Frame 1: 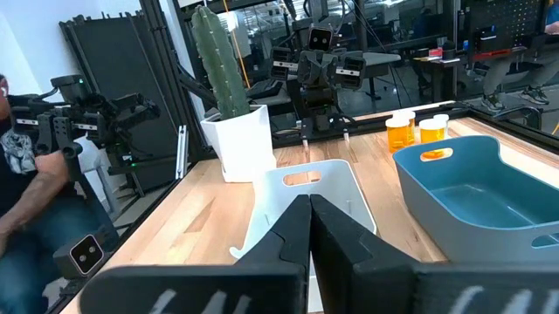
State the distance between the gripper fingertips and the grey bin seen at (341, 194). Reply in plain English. Straight-line range from the fingertips to the grey bin seen at (341, 194): 30.4cm.
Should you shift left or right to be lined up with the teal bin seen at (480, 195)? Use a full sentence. For alignment with the teal bin seen at (480, 195), the direction of travel is right.
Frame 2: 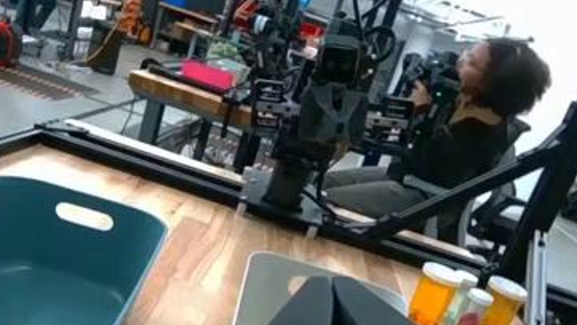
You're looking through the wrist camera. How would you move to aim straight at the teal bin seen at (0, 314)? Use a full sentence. The planar move that aligns the end effector with the teal bin seen at (0, 314) is 22.6cm to the left and 14.5cm down.
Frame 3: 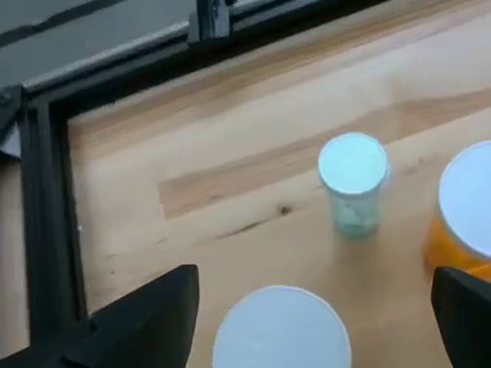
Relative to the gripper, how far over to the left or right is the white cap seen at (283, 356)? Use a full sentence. The lateral move that lines the hand up with the white cap seen at (283, 356) is 1.1cm to the left.
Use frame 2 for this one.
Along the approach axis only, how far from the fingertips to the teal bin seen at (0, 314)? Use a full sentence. Depth-wise, along the approach, the teal bin seen at (0, 314) lies in front of the fingers by 23.4cm.
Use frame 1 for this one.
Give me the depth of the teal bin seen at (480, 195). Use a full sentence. The distance from the camera to the teal bin seen at (480, 195) is 39.4cm.
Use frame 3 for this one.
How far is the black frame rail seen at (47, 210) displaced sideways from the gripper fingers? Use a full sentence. I need to move sideways to line up with the black frame rail seen at (47, 210), and the move is 14.4cm to the left.
